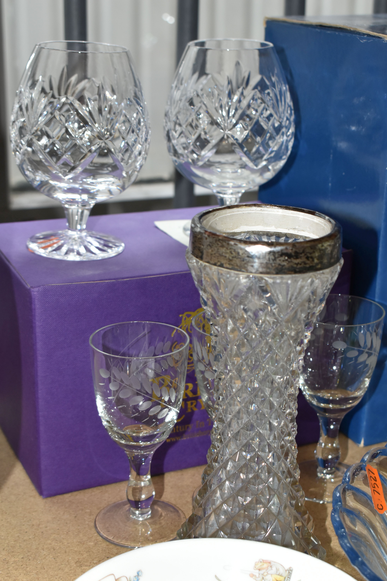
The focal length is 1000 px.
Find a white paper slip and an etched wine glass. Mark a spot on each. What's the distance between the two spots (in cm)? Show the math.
White paper slip: pixel (176, 229), depth: about 77.0 cm
Etched wine glass: pixel (138, 420), depth: about 60.5 cm
Difference across the image: about 12.7 cm
Depth difference = 77.0 - 60.5 = 16.5 cm
Distance = sqrt(difference across the image^2 + depth difference^2) = sqrt(12.7^2 + 16.5^2) = 20.8 cm
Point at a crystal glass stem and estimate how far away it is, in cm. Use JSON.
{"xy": [140, 486], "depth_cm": 63.4}
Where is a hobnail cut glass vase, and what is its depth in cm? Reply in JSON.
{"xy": [259, 364], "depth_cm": 54.6}
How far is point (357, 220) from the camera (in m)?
0.700
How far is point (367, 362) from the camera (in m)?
0.656
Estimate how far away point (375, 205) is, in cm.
68.1
